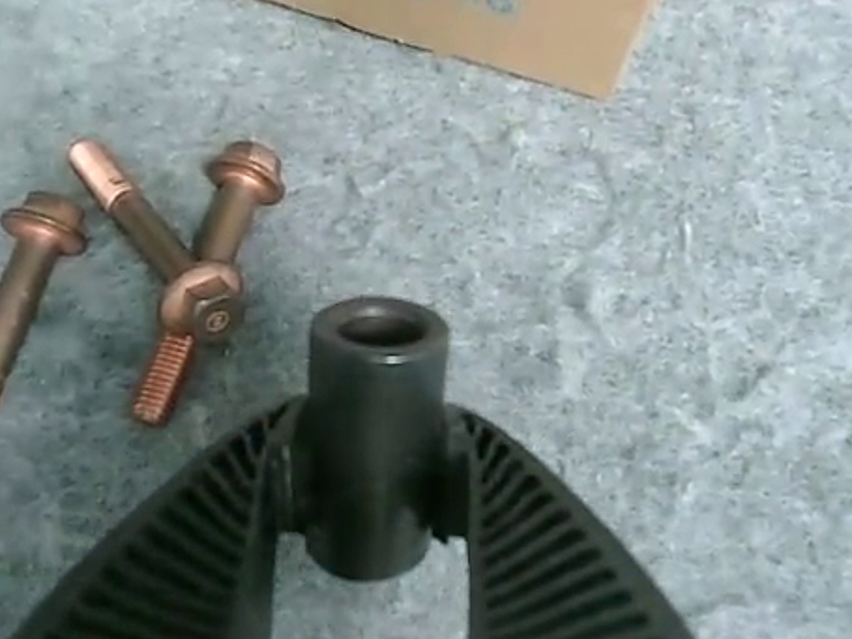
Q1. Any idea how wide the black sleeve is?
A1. 2.2 cm

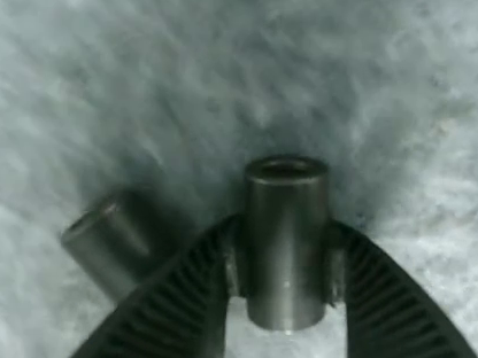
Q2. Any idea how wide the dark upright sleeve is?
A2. 1.9 cm

